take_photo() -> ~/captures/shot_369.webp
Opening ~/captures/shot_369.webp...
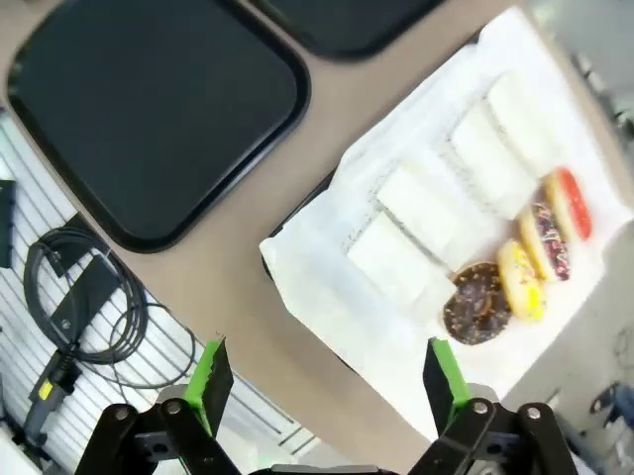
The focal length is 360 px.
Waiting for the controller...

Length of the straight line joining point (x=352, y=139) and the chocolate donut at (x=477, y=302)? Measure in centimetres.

Roughly 21.5 cm.

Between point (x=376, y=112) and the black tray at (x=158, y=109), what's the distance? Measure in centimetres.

My estimate is 22.2 cm.

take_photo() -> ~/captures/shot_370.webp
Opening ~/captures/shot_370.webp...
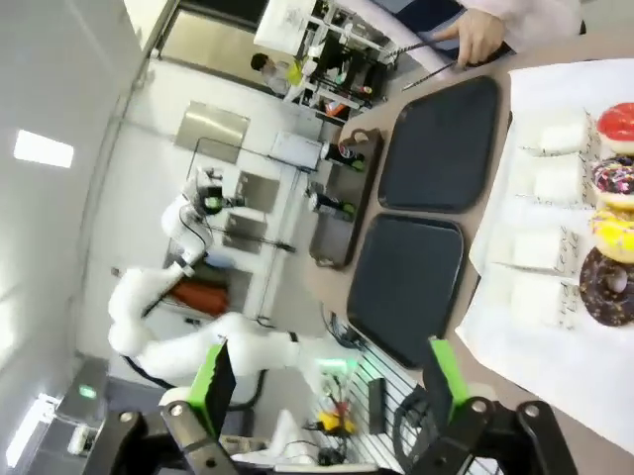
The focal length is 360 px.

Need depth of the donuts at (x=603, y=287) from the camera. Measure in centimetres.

Somewhere near 27.1 cm.

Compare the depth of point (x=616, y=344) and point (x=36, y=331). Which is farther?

Point (x=36, y=331) lies farther out.

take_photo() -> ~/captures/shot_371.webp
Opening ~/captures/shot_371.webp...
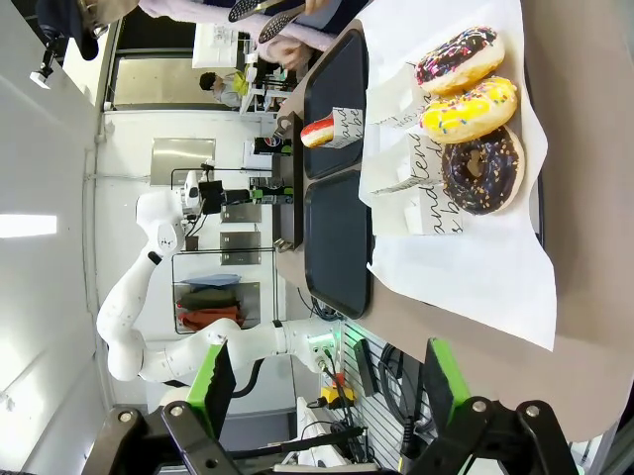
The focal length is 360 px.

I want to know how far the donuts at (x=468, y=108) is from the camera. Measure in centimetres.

It's roughly 24.8 cm from the lens.

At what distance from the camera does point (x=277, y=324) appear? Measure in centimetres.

109.3 cm.

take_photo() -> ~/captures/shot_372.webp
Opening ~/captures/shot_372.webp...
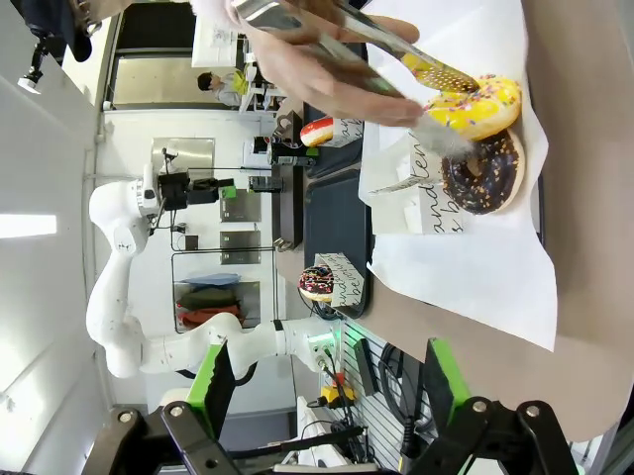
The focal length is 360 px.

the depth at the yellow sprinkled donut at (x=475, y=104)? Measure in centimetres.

It's 24.6 cm away.

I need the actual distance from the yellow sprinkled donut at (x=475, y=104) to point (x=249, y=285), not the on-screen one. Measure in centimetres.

~383.7 cm

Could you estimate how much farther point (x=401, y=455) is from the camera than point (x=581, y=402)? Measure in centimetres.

Roughly 45.5 cm farther from the camera.

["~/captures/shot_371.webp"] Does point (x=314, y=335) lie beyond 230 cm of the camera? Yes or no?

No

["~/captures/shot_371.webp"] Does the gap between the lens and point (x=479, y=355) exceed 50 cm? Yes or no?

No

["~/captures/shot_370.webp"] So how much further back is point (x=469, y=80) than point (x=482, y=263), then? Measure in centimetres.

Looks like 15.7 cm.

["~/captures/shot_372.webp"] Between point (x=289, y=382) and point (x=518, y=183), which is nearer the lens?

Point (x=518, y=183), by the look of it.

